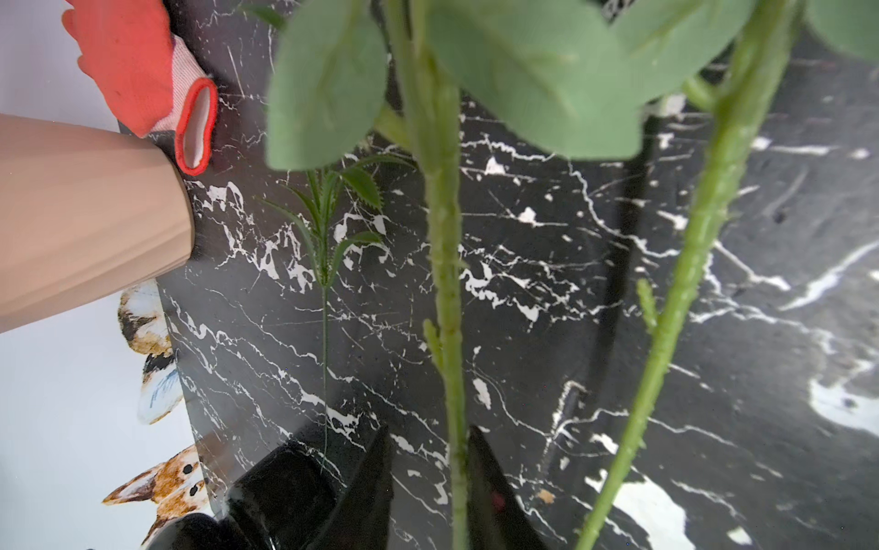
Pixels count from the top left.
end effector tip to the thick green plastic flower stem at (721, 186) distance (meters) = 0.107
the tan pot at (96, 214) left-right offset from the jaws (meters; count right as positive) = -0.222
forward reach from fingertips to the red glove at (157, 88) (meters) = 0.171
sideways alignment to the red glove at (157, 88) (meters; use signs: + is right) = -0.182
approach-axis distance from the fingertips to the tan pot at (96, 214) (meters) = 0.135
TCP vertical move in camera frame for the tan pot at (96, 214) = up
